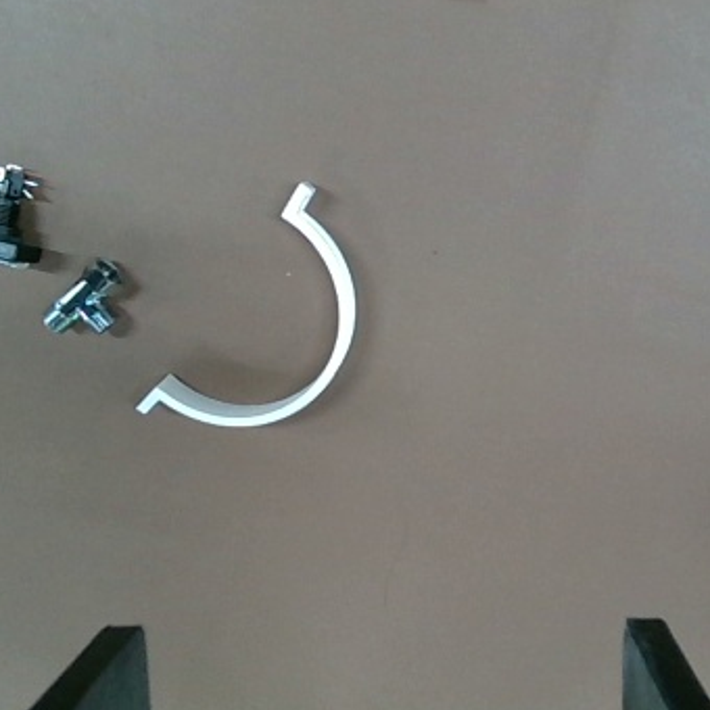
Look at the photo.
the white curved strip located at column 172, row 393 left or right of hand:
left
